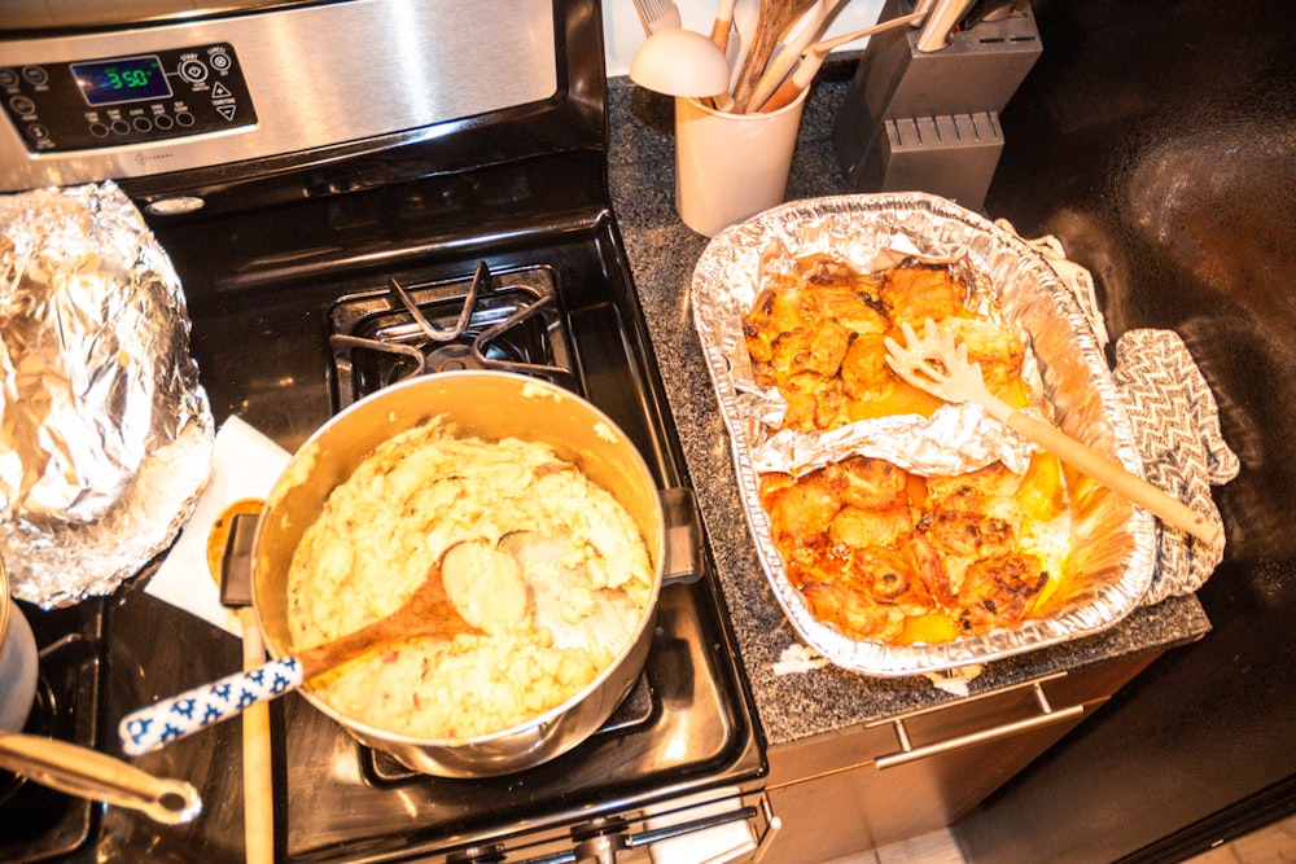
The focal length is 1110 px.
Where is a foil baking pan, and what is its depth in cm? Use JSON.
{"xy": [893, 438], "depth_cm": 86.5}
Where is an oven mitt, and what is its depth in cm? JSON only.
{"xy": [1161, 426], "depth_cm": 85.4}
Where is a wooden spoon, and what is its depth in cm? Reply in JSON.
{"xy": [292, 669], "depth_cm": 65.1}
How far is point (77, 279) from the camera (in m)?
0.832
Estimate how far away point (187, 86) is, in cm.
77.0
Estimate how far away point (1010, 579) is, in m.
0.825
